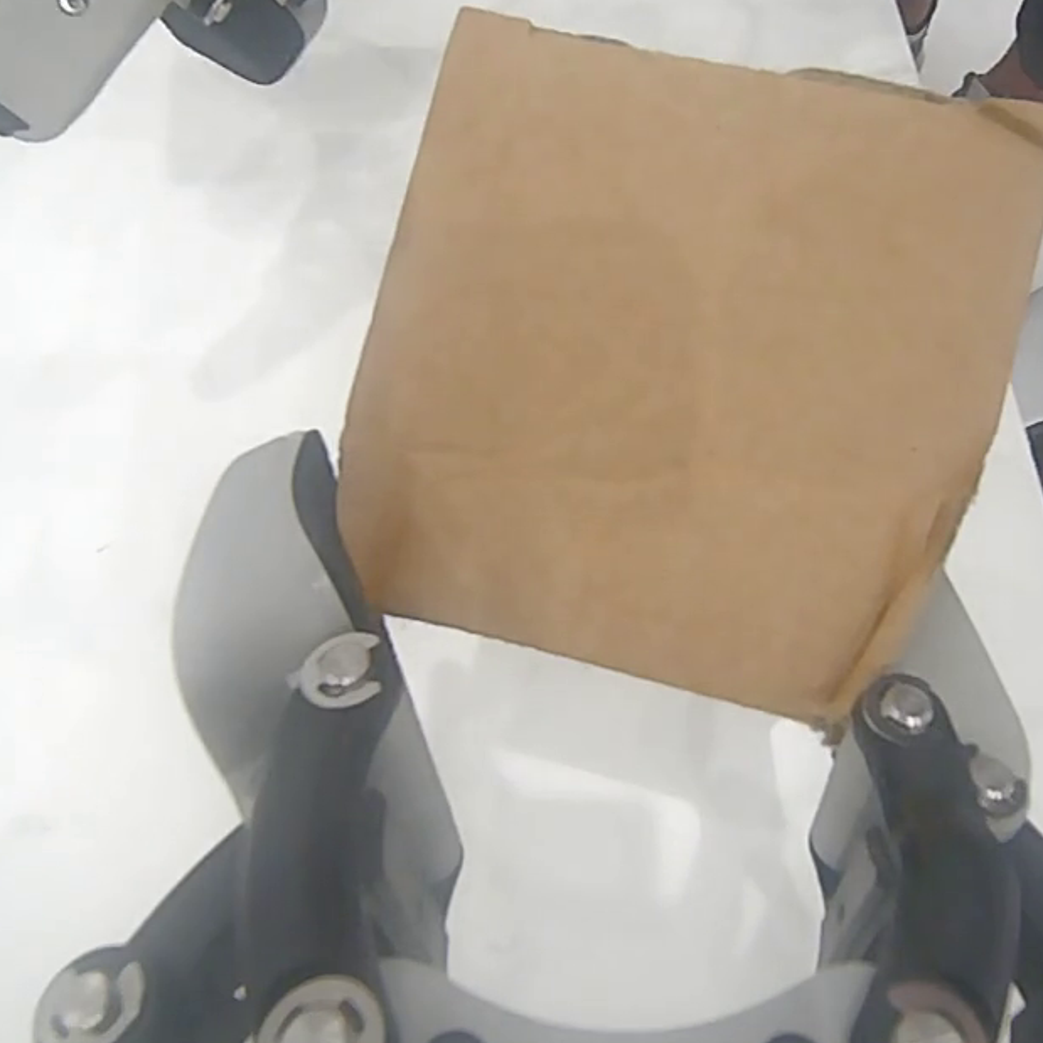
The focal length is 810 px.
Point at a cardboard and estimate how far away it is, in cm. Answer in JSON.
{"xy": [688, 358], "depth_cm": 9.7}
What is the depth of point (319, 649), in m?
0.090
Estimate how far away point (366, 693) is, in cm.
8.6
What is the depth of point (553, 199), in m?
0.098
